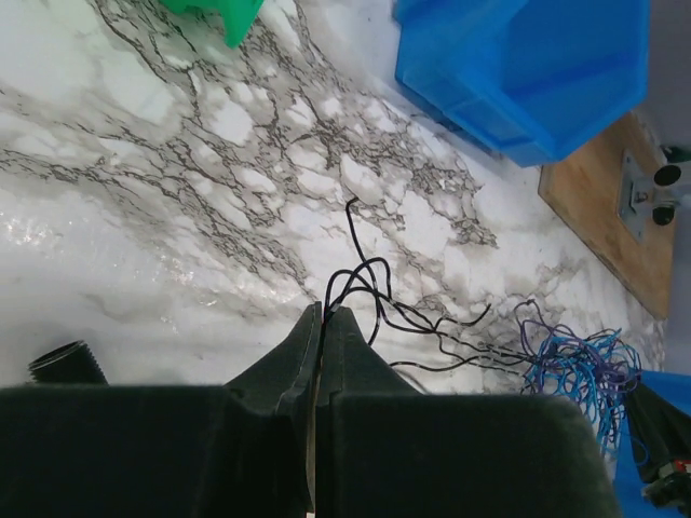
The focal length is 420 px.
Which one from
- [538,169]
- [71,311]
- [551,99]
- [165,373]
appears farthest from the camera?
[538,169]

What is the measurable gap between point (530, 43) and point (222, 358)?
36.0 centimetres

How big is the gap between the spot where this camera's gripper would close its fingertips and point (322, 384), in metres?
0.069

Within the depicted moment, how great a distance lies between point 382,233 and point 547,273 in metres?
0.242

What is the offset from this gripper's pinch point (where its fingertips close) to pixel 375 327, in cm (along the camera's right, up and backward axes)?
(2.4, -2.3, -12.9)

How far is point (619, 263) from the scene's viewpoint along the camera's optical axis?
1.778ft

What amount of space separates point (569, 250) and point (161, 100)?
44.1cm

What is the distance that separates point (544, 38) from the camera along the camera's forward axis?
13.96 inches

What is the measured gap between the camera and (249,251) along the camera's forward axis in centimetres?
22.1

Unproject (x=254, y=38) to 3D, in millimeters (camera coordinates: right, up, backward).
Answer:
(-50, 121, -224)

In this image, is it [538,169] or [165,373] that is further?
[538,169]

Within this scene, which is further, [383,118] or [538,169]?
[538,169]

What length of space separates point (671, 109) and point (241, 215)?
0.719m

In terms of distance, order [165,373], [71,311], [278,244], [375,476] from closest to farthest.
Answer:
[375,476], [71,311], [165,373], [278,244]

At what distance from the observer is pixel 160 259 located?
0.192 metres

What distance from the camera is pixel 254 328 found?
0.730 feet

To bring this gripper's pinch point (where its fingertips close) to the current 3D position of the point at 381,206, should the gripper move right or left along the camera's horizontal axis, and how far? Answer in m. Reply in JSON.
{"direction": "right", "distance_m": 0.029}

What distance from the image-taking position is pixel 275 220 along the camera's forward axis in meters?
0.232

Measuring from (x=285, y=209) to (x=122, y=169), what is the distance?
0.274 ft

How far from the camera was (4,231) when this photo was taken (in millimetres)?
157

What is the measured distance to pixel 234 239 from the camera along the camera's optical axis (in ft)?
0.709

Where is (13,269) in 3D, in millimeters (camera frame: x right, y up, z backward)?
(-127, -2, -158)

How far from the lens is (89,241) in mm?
174

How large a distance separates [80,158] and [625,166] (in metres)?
0.616

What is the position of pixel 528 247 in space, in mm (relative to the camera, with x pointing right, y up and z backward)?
(176, 16, -411)

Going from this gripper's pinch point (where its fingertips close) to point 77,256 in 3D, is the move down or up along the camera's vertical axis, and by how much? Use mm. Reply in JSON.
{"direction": "up", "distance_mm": 22}

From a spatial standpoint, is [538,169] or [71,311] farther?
[538,169]
